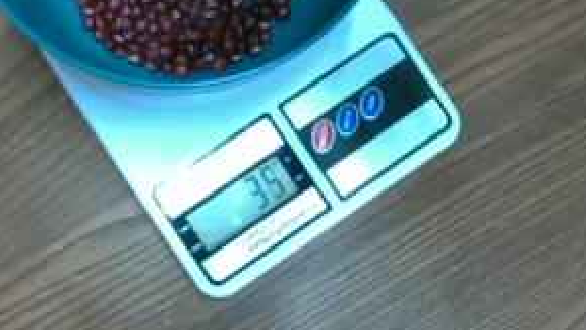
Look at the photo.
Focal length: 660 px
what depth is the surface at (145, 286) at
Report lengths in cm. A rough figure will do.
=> approximately 32 cm
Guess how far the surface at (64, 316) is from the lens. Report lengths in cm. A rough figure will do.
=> approximately 31 cm
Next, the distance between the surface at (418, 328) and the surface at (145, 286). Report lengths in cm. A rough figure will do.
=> approximately 14 cm
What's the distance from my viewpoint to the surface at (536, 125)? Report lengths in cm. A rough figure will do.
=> approximately 35 cm
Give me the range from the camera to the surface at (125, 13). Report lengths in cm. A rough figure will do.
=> approximately 29 cm
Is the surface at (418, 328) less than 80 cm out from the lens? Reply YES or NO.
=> YES
